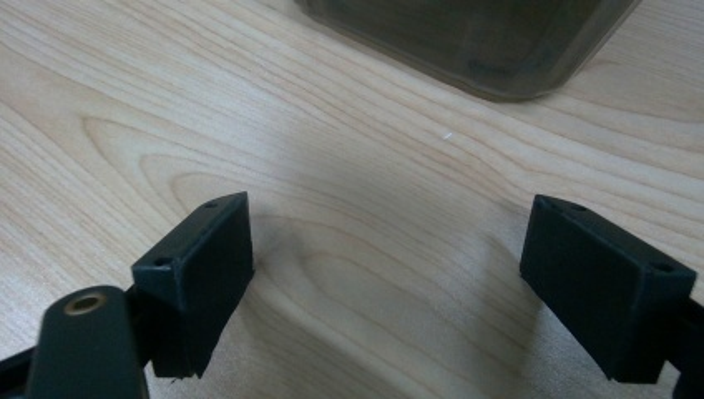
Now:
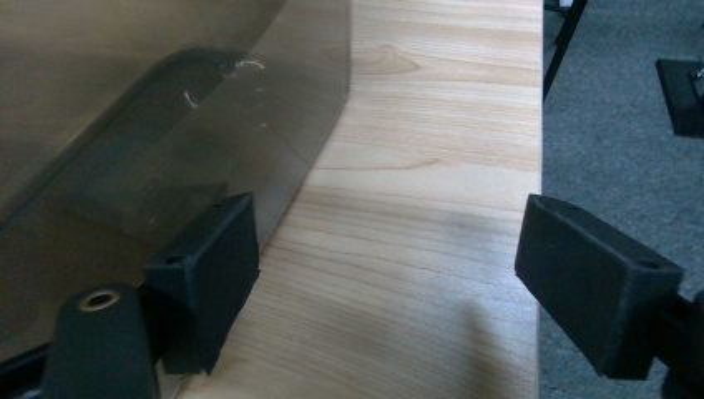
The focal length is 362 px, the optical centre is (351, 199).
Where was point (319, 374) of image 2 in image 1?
[686, 82]
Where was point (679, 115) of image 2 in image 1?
out of view
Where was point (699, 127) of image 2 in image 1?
out of view
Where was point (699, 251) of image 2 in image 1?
out of view
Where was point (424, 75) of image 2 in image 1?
out of view
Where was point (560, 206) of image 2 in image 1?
on the gripper
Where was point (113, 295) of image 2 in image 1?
on the gripper
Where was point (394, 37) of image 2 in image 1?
out of view
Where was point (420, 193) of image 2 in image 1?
out of view
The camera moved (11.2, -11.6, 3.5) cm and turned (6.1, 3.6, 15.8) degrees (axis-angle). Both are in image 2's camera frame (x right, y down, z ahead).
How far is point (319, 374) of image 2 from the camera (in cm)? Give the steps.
Same point in image 1: (686, 82)
Lens distortion: small
With the camera's turn undone = (686, 82) rotated by (-6.1, -3.6, -15.8) degrees = (600, 52)
Parallax in y = 52 - 374 = -322 px
Pixels from centre = 52 - 199 = -147 px
Depth = (focal length × move down - pixels from centre × move ahead) / parallax = (362 × (-11.6) - (-147) × 3.5) / (-322) = (-4199.2 - (-514.5)) / (-322) = -3684.7 / (-322) = 11.4 cm
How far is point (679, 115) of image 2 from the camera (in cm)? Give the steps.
Same point in image 1: out of view, so can't triangulate
Depth by eye ≈ 91.9 cm
